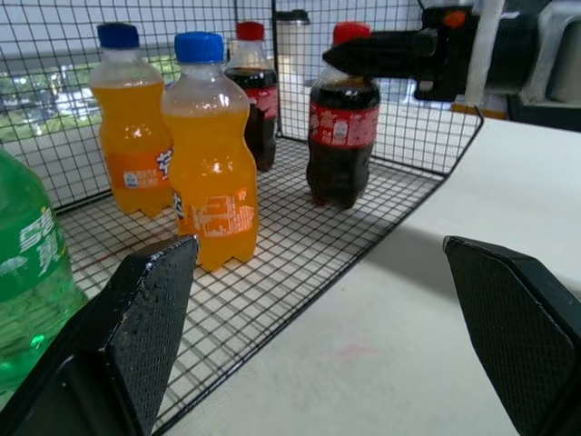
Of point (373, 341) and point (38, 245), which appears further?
point (373, 341)

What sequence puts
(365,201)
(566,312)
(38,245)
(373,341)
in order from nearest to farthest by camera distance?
(566,312), (38,245), (373,341), (365,201)

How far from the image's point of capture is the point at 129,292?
65mm

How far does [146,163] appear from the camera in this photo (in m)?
0.296

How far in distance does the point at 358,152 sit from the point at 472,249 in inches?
9.14

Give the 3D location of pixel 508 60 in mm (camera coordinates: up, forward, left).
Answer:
(96, 213, -132)

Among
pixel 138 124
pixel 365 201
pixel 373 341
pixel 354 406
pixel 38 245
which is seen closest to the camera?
pixel 38 245

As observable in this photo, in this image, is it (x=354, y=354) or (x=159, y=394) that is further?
(x=354, y=354)

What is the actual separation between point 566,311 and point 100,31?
31.3cm

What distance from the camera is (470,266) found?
8.9 cm

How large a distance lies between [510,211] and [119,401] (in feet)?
1.240

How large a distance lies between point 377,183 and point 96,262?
0.283 metres

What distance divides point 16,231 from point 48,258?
0.066 feet

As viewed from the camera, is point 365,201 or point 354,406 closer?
point 354,406

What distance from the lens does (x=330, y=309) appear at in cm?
23.3

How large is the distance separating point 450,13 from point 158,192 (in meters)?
0.256

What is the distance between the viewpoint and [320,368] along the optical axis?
0.646 ft

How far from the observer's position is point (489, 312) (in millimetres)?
81

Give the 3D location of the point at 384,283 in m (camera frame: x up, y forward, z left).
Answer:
(-0.046, 0.255, -0.068)

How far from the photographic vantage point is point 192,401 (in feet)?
0.581

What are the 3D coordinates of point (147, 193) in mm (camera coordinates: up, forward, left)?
(22, 310, 123)

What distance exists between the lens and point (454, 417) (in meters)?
0.175

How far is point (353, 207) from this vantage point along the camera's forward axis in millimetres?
350
